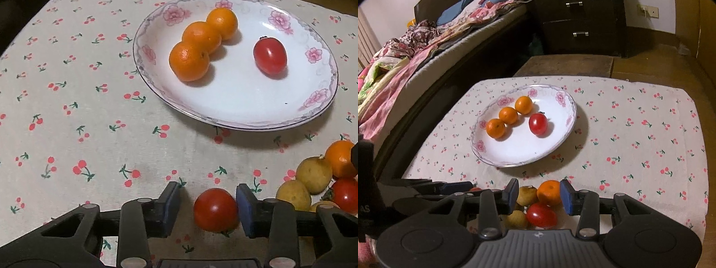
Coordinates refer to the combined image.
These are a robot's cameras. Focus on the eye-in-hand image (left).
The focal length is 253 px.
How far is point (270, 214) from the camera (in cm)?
10.3
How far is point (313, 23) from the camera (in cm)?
30.3
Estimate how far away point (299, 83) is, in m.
0.23
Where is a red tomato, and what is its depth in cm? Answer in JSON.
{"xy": [216, 209], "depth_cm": 13.9}
